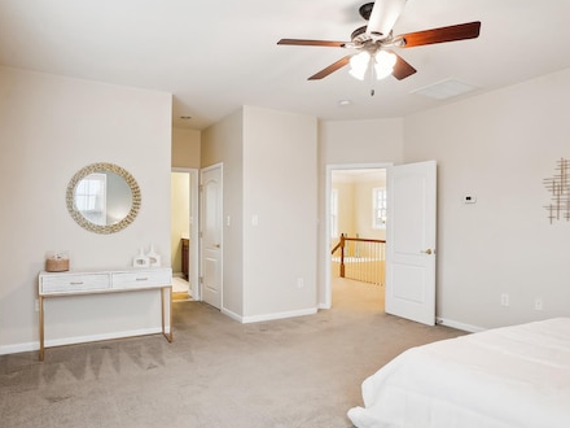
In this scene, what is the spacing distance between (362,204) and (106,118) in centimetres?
964

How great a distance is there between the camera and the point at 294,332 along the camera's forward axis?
4.41 meters

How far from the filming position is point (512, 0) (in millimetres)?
2660

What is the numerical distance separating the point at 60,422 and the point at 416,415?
6.80 feet

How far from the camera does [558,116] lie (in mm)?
3926

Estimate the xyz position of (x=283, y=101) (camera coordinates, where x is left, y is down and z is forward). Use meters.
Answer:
(0.03, -1.30, 4.69)

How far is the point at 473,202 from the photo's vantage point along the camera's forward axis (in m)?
4.64

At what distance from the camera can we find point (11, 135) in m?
3.54

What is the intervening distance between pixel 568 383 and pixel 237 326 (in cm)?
339

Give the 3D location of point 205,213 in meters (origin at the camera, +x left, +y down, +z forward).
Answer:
(1.21, 0.00, 5.94)

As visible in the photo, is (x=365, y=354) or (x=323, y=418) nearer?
(x=323, y=418)

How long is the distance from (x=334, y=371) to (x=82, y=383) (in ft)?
6.51

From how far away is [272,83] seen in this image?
13.3 ft

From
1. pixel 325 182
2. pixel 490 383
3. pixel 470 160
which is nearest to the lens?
pixel 490 383

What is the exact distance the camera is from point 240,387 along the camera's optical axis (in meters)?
2.93

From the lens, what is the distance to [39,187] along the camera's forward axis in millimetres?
3663

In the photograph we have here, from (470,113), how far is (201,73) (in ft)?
9.86

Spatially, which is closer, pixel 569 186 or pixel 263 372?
pixel 263 372

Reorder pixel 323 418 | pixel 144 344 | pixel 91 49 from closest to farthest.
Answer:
pixel 323 418 → pixel 91 49 → pixel 144 344

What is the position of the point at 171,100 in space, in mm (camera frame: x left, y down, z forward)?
(1270, -1257, 4411)

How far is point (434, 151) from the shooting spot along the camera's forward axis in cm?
506

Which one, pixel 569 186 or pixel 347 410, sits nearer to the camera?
pixel 347 410

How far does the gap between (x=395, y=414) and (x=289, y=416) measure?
2.34 feet
